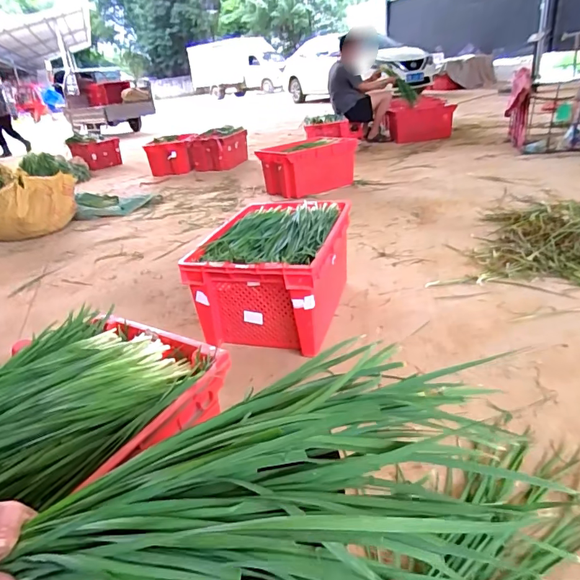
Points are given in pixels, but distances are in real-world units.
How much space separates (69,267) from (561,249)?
2.30m

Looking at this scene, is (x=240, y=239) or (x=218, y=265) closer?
(x=218, y=265)

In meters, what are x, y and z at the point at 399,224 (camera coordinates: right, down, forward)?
(0.585, -0.353, 2.397)

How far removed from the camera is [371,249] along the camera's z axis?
83.03 inches

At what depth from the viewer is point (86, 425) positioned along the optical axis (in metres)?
0.66

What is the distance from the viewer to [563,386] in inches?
45.92

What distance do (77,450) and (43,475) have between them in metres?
0.05

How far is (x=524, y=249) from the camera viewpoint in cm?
185.1

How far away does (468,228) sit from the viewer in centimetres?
220.3

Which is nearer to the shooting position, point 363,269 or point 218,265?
point 218,265

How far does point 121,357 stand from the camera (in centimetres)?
83.0

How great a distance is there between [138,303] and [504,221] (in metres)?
1.80

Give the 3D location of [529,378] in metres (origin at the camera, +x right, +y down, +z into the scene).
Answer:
(0.628, 0.230, 1.202)

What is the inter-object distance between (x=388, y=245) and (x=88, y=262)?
1.57 m

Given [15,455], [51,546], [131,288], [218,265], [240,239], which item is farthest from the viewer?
[131,288]

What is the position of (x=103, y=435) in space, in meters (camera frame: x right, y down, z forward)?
(-0.280, 0.217, 0.656)

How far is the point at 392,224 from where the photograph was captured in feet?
7.85

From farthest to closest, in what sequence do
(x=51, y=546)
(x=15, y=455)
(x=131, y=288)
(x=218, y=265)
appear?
1. (x=131, y=288)
2. (x=218, y=265)
3. (x=15, y=455)
4. (x=51, y=546)

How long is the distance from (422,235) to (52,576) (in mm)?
2089

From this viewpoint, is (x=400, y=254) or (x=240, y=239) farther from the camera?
(x=400, y=254)

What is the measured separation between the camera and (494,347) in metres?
1.25

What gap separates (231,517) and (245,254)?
1040 mm

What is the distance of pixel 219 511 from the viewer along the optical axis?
346mm
